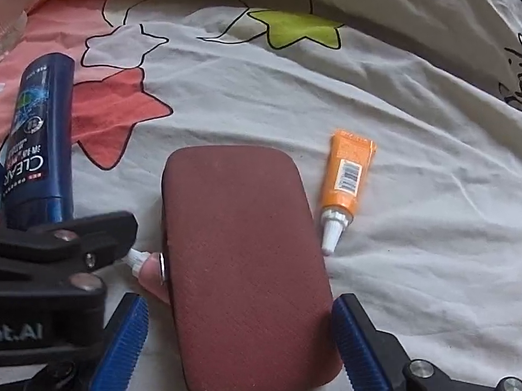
1. What's the orange glue tube's width? (Unit: mm) Digits only.
17
2. Which sits further from the lens, the dark blue shampoo bottle or the orange glue tube?
orange glue tube
